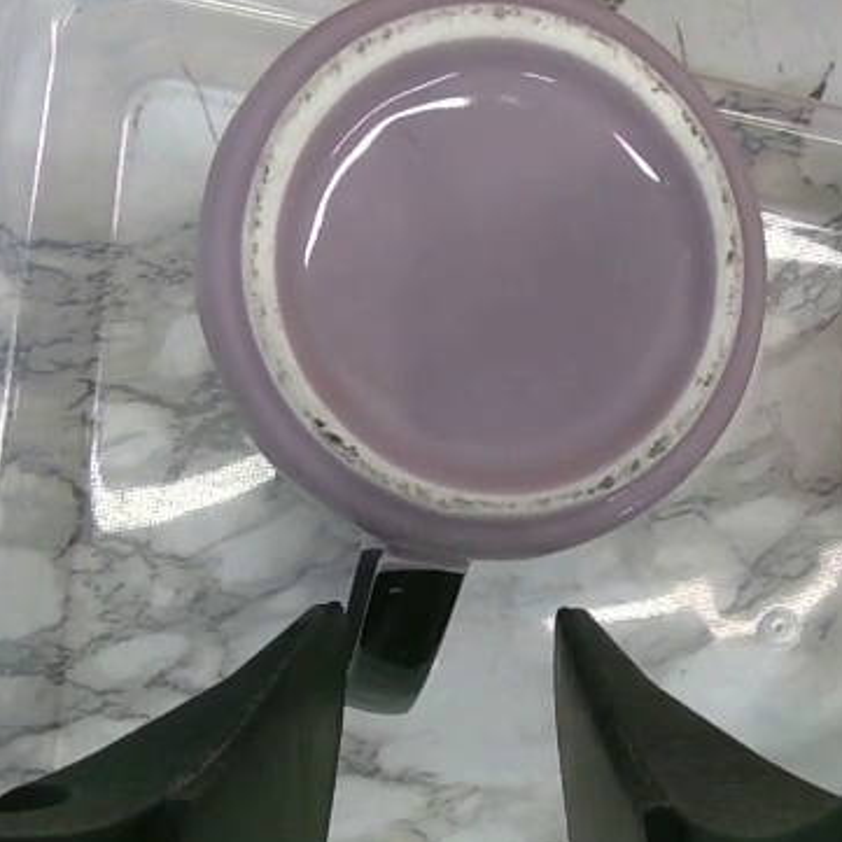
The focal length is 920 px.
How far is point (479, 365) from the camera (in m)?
0.119
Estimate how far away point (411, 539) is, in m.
0.120
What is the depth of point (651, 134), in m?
0.118
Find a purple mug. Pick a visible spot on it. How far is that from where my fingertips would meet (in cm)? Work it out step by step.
Where the fingertips would meet: at (449, 628), depth ≈ 14.9 cm
Purple mug: at (495, 257), depth ≈ 11.8 cm
Forward = object depth - fingertip depth = 11.8 - 14.9 = -3.1 cm
Right of the fingertips ≈ 0.7 cm
Down from the fingertips ≈ -5.2 cm
Straight-line distance = √(forward² + right² + down²) = √((-3.1)² + 0.7² + (-5.2)²) = 6.1 cm
